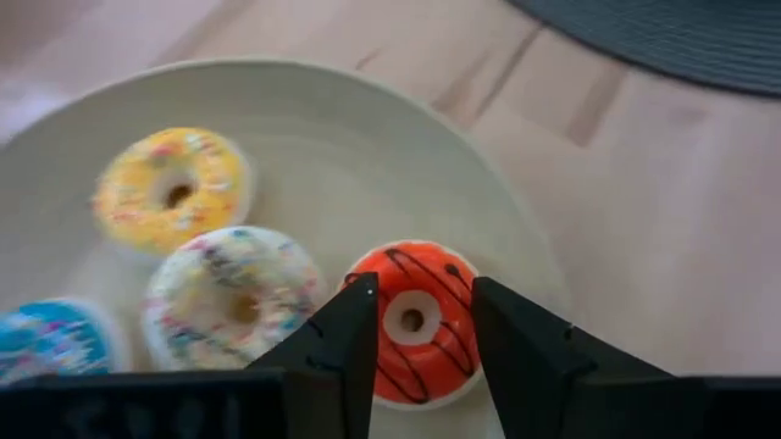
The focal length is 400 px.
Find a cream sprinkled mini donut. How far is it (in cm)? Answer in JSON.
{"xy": [232, 304], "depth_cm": 10.9}
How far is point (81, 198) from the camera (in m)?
0.144
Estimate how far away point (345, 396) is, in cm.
6.2
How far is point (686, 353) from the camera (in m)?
0.133
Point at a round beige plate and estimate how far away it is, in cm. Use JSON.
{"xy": [365, 134], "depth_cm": 15.2}
